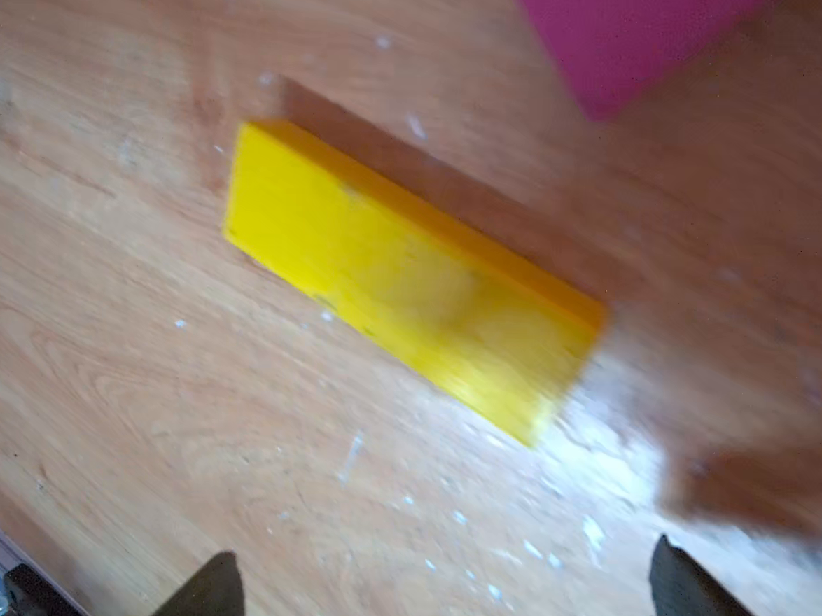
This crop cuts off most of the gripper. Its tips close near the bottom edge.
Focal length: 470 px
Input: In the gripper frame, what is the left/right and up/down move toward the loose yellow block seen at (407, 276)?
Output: It's 0.9 centimetres to the left and 5.0 centimetres up in the gripper's frame.
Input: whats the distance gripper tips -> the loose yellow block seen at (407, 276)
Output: 5.8 centimetres in a straight line.
